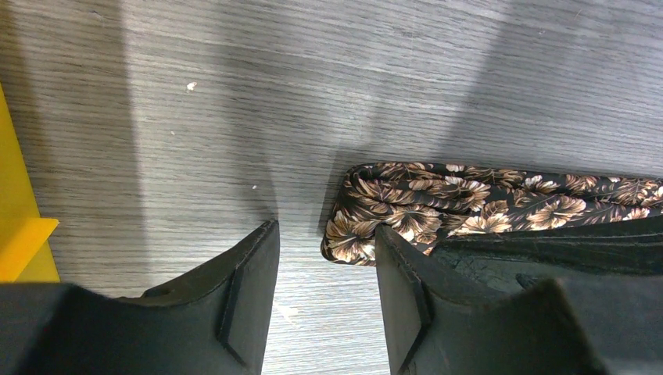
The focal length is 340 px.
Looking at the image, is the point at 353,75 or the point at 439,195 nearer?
the point at 353,75

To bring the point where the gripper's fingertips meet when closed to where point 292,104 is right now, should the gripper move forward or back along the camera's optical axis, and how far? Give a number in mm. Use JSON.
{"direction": "back", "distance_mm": 26}

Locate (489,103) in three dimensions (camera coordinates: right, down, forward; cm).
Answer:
(6.7, -3.7, 14.2)

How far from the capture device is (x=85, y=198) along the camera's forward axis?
0.124 metres

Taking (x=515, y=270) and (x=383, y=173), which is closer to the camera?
(x=515, y=270)

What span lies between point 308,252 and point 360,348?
99 millimetres

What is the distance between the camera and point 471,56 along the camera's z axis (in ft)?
0.423

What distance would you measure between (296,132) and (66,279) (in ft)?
0.382

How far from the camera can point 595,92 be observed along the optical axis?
0.497 feet

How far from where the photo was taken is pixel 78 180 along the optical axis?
0.120 meters

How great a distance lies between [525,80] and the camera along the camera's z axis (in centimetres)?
14.0

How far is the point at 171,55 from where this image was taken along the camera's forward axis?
10.6 centimetres

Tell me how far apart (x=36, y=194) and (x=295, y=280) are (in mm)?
111

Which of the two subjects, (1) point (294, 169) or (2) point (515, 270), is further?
(1) point (294, 169)

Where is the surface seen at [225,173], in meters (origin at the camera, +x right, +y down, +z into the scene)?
(-0.041, -0.007, 0.132)

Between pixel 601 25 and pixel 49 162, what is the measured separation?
0.214 metres

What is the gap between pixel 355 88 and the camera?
126mm

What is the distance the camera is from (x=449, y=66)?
129 millimetres

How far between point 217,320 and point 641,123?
0.214 m

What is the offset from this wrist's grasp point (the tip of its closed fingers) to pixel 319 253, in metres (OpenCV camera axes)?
(-0.003, 0.014, 0.017)

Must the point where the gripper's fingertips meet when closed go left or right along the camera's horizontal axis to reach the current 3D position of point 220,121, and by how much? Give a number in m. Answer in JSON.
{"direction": "left", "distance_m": 0.037}

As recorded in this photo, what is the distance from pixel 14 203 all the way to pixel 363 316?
170 mm

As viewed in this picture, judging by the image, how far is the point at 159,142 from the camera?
12.0 cm

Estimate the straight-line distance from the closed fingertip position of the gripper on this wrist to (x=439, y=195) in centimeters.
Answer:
5.3

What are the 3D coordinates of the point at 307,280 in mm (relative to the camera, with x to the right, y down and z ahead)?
(-12, 47, 176)
